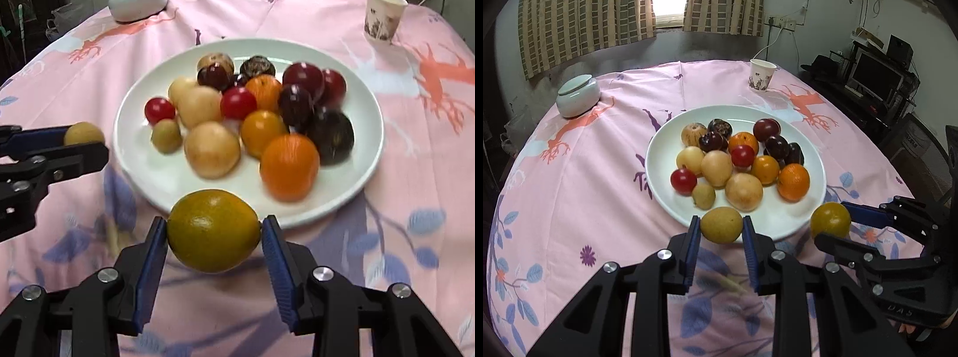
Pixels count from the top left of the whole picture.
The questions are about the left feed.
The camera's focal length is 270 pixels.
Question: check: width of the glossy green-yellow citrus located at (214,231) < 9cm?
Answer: Yes.

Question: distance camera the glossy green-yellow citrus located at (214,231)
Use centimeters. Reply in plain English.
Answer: That's 10.8cm.

